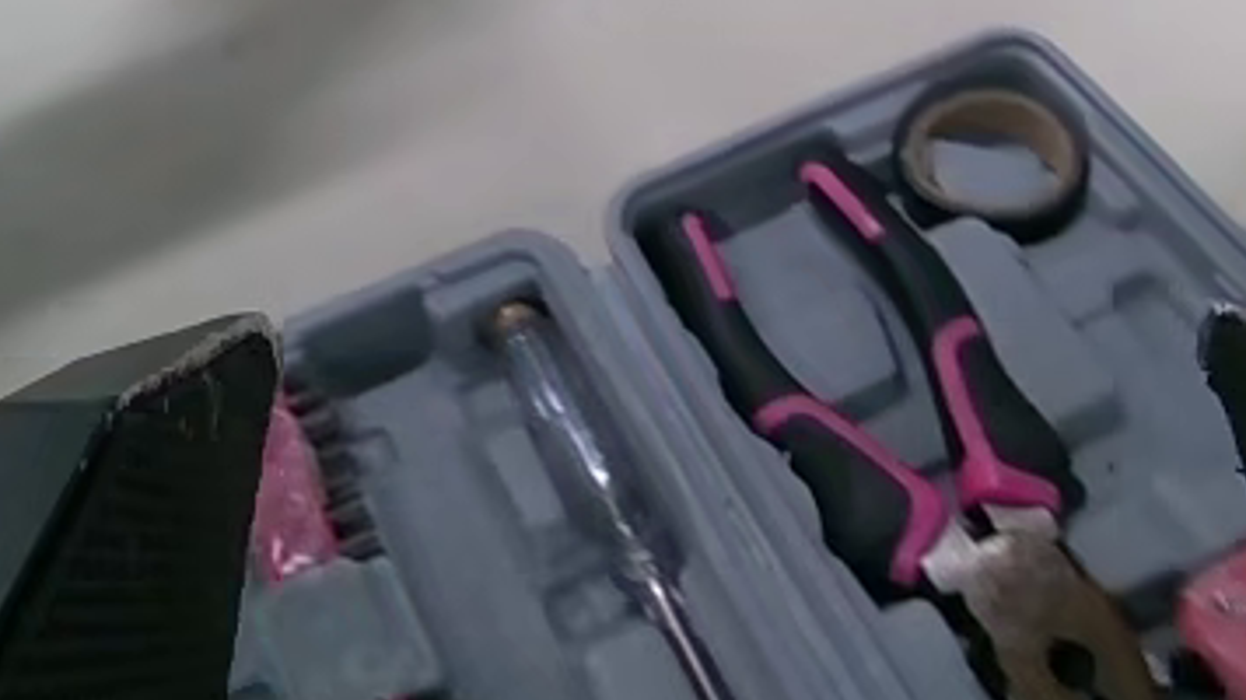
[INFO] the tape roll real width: 4.4 cm
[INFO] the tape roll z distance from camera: 32.5 cm
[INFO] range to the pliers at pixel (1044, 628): 24.2 cm
